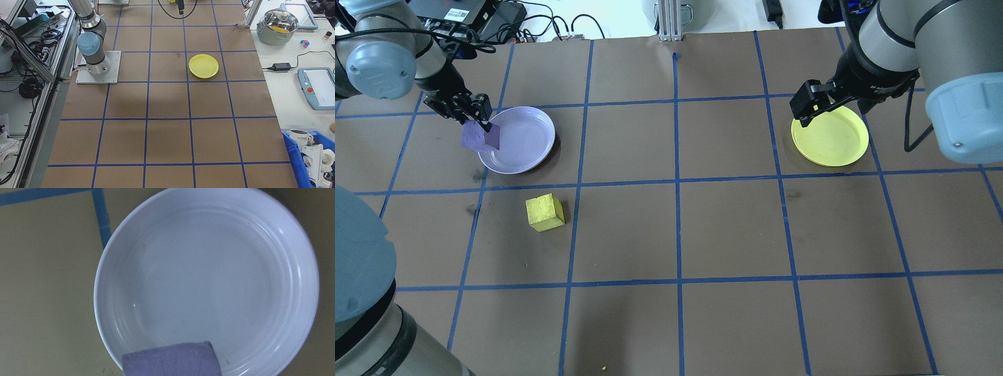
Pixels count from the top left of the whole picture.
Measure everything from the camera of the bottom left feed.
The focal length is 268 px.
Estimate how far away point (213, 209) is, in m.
0.235
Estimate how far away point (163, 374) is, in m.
0.141
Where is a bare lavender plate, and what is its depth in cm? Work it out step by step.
Location: (214, 281)
Endpoints: (101, 255), (315, 310)
Size in pixels = sqrt((315 - 101)^2 + (310 - 255)^2) = 221 px
True size: about 19.5 cm
Depth = focal length * true size / size in pixels = 268 * 19.5 / 221 = 23.6 cm
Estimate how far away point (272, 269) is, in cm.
25.1
